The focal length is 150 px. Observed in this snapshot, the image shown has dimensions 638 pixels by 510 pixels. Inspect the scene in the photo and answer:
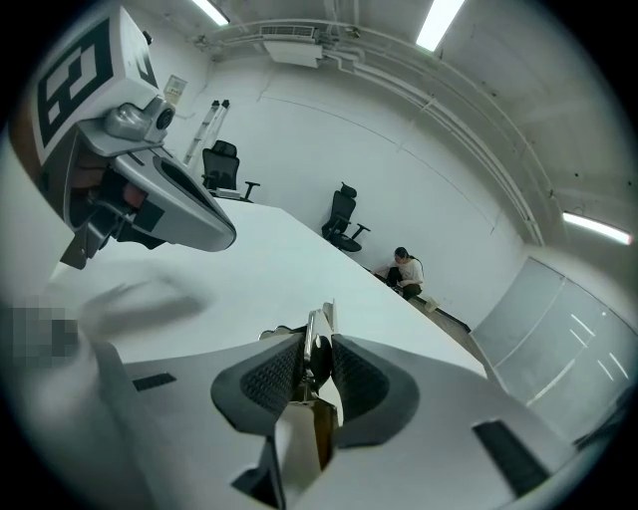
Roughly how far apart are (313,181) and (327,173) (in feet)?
0.83

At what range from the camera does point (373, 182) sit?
2115 millimetres

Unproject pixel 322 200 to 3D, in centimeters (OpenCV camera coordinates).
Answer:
(4.9, -91.9, 233.8)

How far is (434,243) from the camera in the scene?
7.490 ft

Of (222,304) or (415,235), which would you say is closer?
(222,304)

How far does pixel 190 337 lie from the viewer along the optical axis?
0.13 m

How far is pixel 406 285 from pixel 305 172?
7.924 ft

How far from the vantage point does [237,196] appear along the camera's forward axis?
1.57 metres

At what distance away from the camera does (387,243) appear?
244.1cm

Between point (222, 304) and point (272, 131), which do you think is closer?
point (222, 304)

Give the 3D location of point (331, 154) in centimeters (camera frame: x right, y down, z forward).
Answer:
(18.4, -157.6, 203.9)

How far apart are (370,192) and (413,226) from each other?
0.92 meters

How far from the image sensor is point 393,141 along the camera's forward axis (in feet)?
5.96

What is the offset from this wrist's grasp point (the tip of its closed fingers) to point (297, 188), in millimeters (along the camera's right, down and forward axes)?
(-350, -1179, 2209)

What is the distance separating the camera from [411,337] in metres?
0.31

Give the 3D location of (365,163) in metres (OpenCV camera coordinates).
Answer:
(0.699, -1.428, 2.020)

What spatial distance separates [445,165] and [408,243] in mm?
1465

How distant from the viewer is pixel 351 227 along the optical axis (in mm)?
2451

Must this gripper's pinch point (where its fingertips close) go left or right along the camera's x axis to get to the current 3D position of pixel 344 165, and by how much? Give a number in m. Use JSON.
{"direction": "right", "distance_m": 0.389}

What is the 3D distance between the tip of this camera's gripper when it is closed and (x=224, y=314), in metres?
0.14

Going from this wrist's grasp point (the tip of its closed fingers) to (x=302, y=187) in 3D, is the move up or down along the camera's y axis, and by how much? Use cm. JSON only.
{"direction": "up", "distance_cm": 118.7}

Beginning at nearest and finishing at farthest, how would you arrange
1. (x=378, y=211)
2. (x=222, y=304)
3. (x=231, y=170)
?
(x=222, y=304) < (x=231, y=170) < (x=378, y=211)

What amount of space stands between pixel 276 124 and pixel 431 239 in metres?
3.26

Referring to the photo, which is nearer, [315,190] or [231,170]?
[231,170]

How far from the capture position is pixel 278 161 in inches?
85.85

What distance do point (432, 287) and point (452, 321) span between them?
4.278 feet

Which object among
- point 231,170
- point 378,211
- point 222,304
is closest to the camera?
point 222,304
